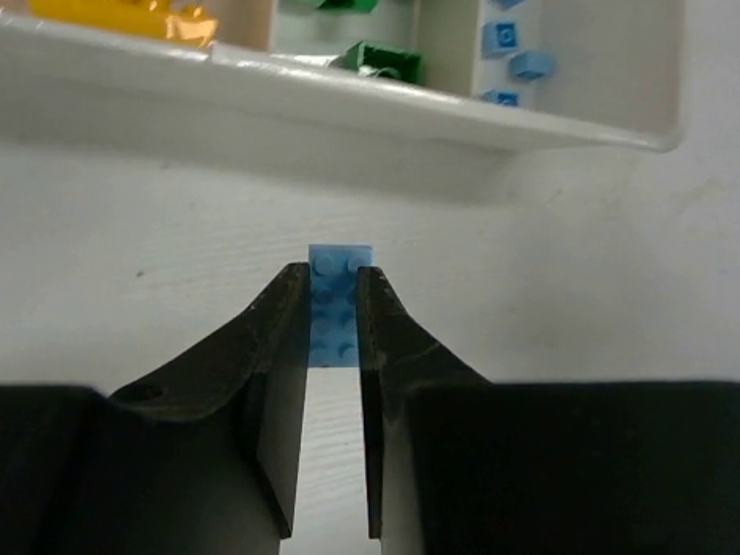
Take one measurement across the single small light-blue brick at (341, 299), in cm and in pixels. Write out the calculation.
Actual size ~ 3.0 cm
Endpoints: (341, 245), (341, 366)
Apparent size = 366 - 245 = 121 px
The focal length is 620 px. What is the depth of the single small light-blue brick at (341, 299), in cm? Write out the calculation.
Distance = focal length * actual size / apparent size = 620 * 3.0 / 121 = 15.4 cm
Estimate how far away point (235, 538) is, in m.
0.07
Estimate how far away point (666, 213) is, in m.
0.38
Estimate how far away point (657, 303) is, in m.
0.38
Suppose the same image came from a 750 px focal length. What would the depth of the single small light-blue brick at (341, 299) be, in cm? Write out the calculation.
Distance = focal length * actual size / apparent size = 750 * 3.0 / 121 = 18.6 cm
